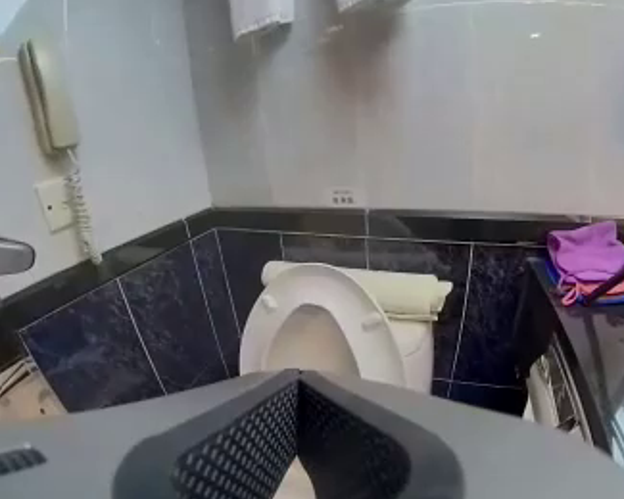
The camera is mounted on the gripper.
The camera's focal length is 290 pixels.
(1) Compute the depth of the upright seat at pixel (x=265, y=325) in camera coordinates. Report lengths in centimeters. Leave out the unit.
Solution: 59.9
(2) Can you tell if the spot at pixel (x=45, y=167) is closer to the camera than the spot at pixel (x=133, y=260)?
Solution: Yes
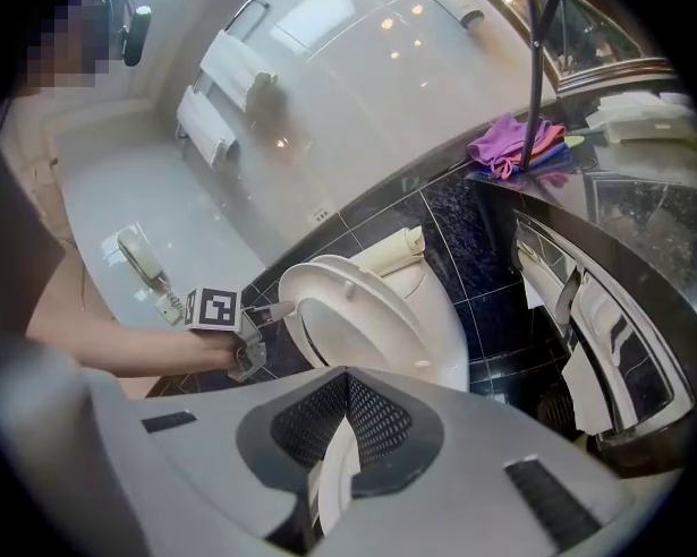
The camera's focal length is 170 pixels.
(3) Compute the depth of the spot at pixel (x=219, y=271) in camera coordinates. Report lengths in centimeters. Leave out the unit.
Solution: 58.0
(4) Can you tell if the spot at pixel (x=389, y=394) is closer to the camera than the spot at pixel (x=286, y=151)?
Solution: Yes
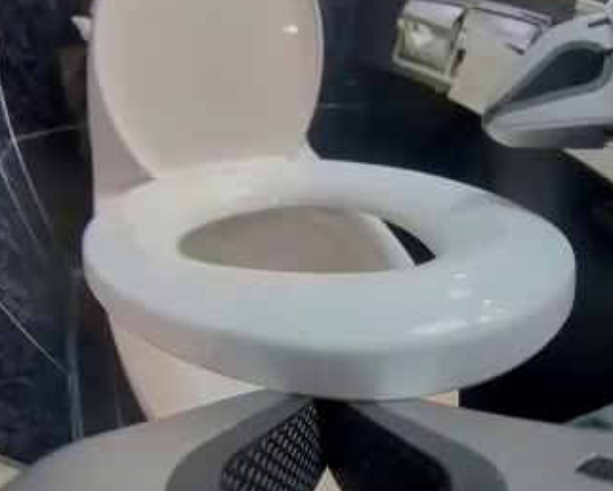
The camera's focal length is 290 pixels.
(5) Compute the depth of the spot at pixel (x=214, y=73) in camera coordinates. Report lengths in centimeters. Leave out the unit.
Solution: 39.2
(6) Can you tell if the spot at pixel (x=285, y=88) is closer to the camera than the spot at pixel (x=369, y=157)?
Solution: Yes
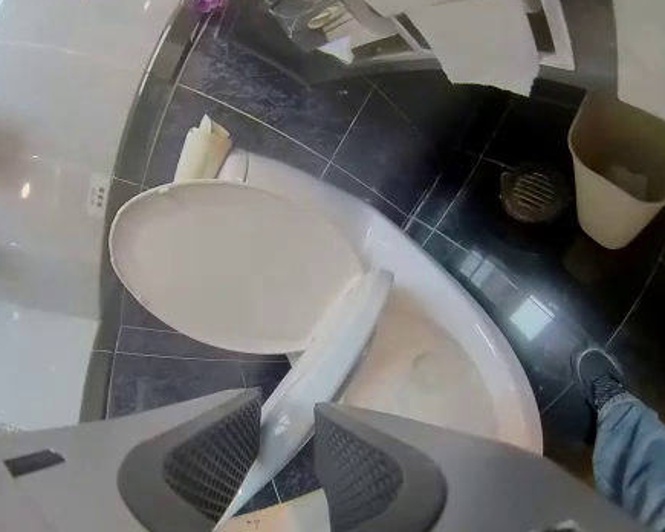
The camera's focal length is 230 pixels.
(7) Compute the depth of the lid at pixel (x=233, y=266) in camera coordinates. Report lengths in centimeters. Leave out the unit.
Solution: 38.5
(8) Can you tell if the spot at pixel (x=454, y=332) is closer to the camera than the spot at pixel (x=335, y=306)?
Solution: Yes
